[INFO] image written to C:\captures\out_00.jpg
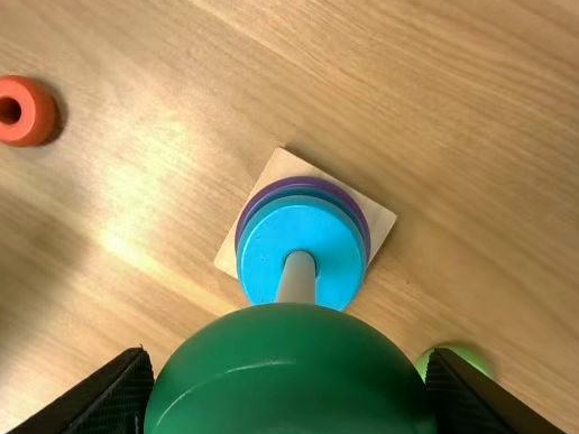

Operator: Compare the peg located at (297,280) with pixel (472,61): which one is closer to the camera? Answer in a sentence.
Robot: I'd say the peg located at (297,280).
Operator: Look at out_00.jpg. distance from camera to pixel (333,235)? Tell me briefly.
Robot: Estimated at 0.199 meters.
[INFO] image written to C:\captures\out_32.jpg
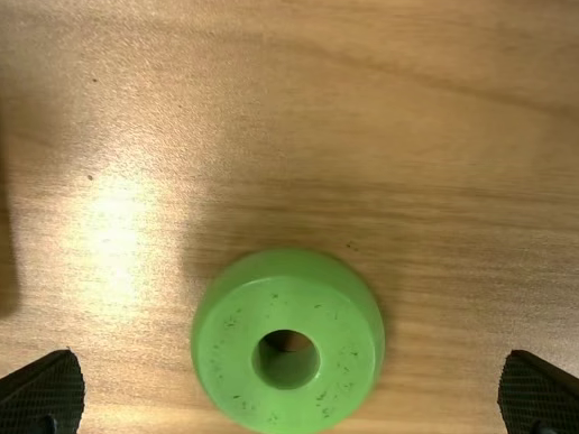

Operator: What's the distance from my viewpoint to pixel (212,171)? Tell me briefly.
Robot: 0.122 meters.
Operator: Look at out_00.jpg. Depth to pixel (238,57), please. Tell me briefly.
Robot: Maybe 0.268 meters.
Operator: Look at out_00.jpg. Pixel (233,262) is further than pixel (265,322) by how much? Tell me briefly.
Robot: Close to 0.186 meters.
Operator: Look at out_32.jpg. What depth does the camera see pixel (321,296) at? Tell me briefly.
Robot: 0.109 meters or so.
